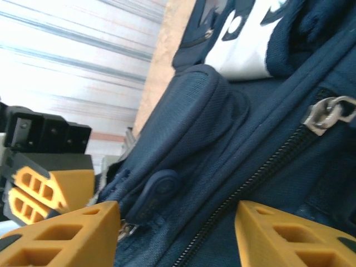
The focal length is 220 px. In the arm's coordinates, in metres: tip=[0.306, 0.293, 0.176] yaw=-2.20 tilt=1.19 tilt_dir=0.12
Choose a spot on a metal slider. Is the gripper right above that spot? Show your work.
Metal slider: at (328, 111)
Spot straight below the gripper: (181, 215)
Gap right in the picture ≈ 0.050 m
Gap up in the picture ≈ 0.036 m
Picture right, in the arm's axes = (cos(yaw), sin(yaw)) = (cos(-2.20), sin(-2.20)) = (-0.589, -0.808)
Picture up, in the arm's axes = (-sin(yaw), cos(yaw)) = (0.808, -0.589)
Move = gap right · picture right + gap up · picture up = 0.050 · (-0.589, -0.808) + 0.036 · (0.808, -0.589) = (0.000, -0.062) m
Target = tip + move = (0.306, 0.293) + (0.000, -0.062) = (0.306, 0.231) m
Distance to move = √(0.000² + (-0.062)²) = 0.062 m
Lined up (within 0.02 m)? 0.062 ≥ 0.02, so no
